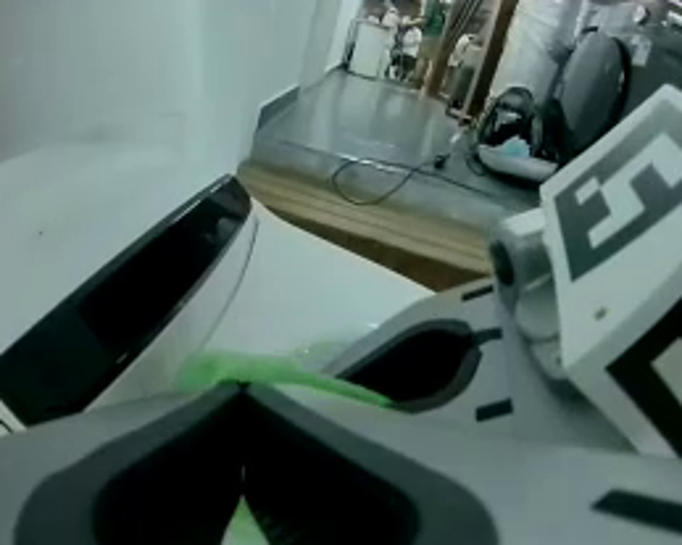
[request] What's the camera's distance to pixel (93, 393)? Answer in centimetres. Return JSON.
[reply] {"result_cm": 16.4}
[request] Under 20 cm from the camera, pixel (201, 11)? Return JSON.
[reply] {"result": false}
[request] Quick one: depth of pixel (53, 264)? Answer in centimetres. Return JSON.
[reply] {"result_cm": 17.8}
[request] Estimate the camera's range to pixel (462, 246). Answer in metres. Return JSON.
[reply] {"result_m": 1.245}
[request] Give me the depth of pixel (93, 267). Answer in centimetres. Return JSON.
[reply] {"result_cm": 18.9}
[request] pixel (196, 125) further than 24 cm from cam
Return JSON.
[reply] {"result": true}
